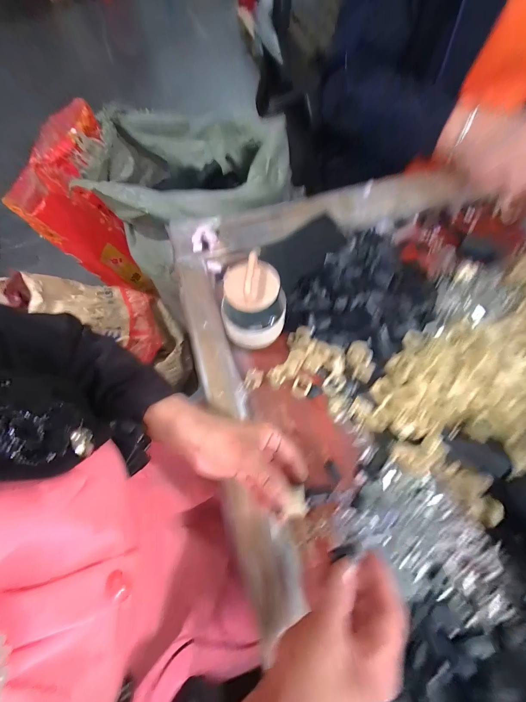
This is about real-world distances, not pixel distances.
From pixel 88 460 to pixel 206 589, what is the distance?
267 millimetres

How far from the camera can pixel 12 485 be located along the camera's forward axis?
0.470 ft

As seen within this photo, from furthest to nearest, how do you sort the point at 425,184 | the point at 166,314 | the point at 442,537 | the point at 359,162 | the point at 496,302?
the point at 166,314 > the point at 359,162 > the point at 425,184 > the point at 496,302 > the point at 442,537

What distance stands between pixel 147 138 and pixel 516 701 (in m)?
1.084

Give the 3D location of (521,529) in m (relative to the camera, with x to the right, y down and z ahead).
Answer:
(0.255, 0.176, 0.266)

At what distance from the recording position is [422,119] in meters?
0.478

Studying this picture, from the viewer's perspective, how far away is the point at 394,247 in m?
0.457

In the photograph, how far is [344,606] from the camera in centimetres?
19.3

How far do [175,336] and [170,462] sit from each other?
0.630 m

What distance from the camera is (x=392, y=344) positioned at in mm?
374

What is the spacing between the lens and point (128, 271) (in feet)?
2.709

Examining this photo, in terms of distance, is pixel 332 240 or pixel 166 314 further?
pixel 166 314

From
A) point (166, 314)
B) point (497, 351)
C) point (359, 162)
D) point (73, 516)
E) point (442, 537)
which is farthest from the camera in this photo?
point (166, 314)

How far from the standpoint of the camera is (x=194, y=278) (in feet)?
1.393

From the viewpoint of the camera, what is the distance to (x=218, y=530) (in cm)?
36.7

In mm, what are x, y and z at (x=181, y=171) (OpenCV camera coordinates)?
(-218, -477, 717)

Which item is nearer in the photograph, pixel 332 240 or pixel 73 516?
pixel 73 516

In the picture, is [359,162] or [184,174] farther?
[184,174]

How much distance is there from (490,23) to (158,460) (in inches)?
27.78

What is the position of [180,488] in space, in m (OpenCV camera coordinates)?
(-0.099, 0.166, 0.324)

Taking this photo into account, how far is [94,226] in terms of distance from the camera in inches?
27.71

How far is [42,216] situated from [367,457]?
0.791 metres

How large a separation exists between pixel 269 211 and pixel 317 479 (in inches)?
15.36
